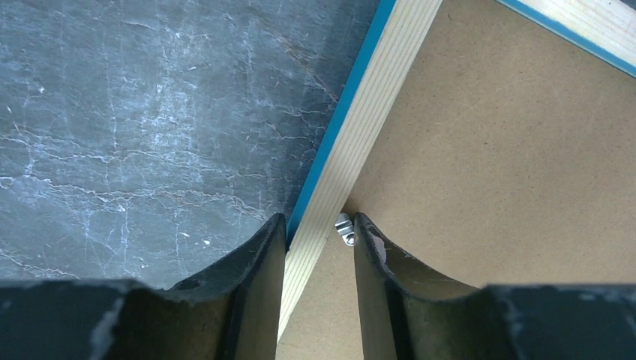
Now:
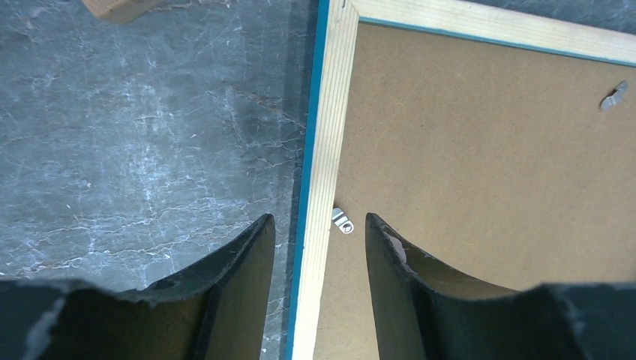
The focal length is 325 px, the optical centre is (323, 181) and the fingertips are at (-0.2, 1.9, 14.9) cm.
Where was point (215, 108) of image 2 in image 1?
[230, 40]
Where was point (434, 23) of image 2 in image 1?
[554, 11]
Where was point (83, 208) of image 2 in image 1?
[28, 118]
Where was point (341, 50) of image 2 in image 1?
[418, 8]
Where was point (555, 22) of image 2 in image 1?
out of view
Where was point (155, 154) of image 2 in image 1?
[137, 76]
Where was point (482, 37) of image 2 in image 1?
[608, 51]
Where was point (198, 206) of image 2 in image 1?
[175, 159]
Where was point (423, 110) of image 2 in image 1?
[494, 124]
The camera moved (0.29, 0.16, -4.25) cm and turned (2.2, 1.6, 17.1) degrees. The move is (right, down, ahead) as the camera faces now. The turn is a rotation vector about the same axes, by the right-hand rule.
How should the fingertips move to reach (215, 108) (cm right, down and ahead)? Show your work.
Same point in image 1: (230, 40)
Lens distortion: small
With the camera's turn undone = (230, 40) rotated by (-2.2, -1.6, -17.1) degrees = (186, 88)
Disparity in x = 186 − 215 = -29 px
Pixels from centre = 186 − 323 = -137 px
Depth = (focal length × move right − pixels from centre × move ahead) ÷ disparity = (325 × 0.29 − (-137) × (-4.25)) ÷ (-29) = (94.25 − 582.25) ÷ (-29) = -488 ÷ (-29) = 16.8 cm
Right of the camera = (x − centre x) × depth ÷ focal length = (215 − 323) × 16.8 ÷ 325 = -5.6 cm
Down from the camera = (y − centre y) × depth ÷ focal length = (108 − 181) × 16.8 ÷ 325 = -3.8 cm
Offset = (right, down, depth) − fingertips = (-5.6, -3.8, 16.8) − (-0.2, 1.9, 14.9) = (-5.4, -5.7, 1.9) cm
Between the fingers? no
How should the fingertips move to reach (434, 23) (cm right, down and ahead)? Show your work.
Same point in image 1: (554, 11)
Lens distortion: small
With the camera's turn undone = (554, 11) rotated by (-2.2, -1.6, -17.1) degrees = (480, -27)
Disparity in y = -27 − 23 = -50 px
Pixels from centre = -27 − 181 = -208 px
Depth = (focal length × move down − pixels from centre × move ahead) ÷ disparity = (325 × 0.16 − (-208) × (-4.25)) ÷ (-50) = (52 − 884) ÷ (-50) = -832 ÷ (-50) = 16.6 cm
Right of the camera = (x − centre x) × depth ÷ focal length = (434 − 323) × 16.6 ÷ 325 = 5.7 cm
Down from the camera = (y − centre y) × depth ÷ focal length = (23 − 181) × 16.6 ÷ 325 = -8.1 cm
Offset = (right, down, depth) − fingertips = (5.7, -8.1, 16.6) − (-0.2, 1.9, 14.9) = (5.9, -10.0, 1.7) cm
Between the fingers? no
